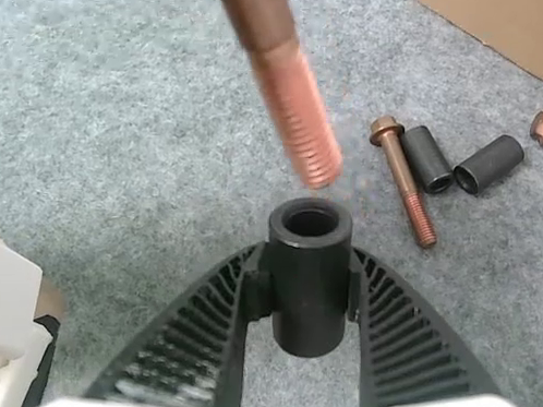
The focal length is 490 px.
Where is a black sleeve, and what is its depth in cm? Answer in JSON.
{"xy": [310, 275], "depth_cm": 11.3}
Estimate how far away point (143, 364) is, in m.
0.087
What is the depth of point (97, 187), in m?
0.270
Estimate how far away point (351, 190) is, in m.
0.266
